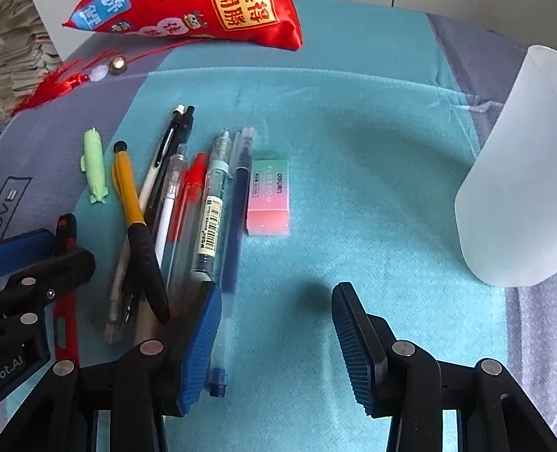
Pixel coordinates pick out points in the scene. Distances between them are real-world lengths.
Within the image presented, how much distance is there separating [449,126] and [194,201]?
166 millimetres

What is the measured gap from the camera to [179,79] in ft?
0.70

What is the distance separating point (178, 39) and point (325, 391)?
309 mm

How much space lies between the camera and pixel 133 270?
13.6cm

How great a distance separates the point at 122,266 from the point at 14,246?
6.6 cm

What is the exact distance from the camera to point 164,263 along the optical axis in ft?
0.46

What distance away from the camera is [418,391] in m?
0.06

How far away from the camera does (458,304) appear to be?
0.12 metres

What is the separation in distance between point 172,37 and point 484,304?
31.6 centimetres

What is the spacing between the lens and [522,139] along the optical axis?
3.20 inches

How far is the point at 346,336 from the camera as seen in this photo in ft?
0.31

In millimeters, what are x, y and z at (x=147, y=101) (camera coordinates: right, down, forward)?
(-99, -94, 204)

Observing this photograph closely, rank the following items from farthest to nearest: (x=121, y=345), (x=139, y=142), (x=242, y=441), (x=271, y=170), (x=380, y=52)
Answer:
(x=380, y=52)
(x=139, y=142)
(x=271, y=170)
(x=121, y=345)
(x=242, y=441)

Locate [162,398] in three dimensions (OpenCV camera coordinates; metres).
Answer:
(-0.027, 0.041, 0.061)

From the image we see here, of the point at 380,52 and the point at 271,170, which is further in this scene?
the point at 380,52

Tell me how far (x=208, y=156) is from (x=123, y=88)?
0.415 ft

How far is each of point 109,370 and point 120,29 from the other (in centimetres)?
27.1

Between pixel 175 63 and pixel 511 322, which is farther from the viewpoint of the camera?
pixel 175 63

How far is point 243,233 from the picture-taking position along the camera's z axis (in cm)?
14.9

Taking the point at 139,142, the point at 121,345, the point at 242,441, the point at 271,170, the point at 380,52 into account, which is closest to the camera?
the point at 242,441

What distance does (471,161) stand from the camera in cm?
16.1

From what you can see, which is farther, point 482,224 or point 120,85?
point 120,85

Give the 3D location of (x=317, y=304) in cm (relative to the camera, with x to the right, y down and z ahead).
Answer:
(1.7, 3.4, 13.0)
